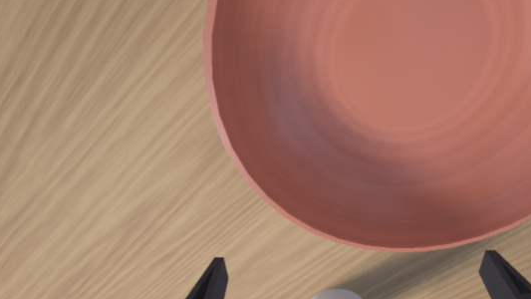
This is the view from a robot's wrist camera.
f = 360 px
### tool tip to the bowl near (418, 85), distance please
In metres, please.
0.114 metres

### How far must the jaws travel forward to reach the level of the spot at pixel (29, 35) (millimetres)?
108 millimetres

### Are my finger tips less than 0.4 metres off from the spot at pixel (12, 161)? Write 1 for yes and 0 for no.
1

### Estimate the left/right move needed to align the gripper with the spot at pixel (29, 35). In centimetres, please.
14.6 centimetres left

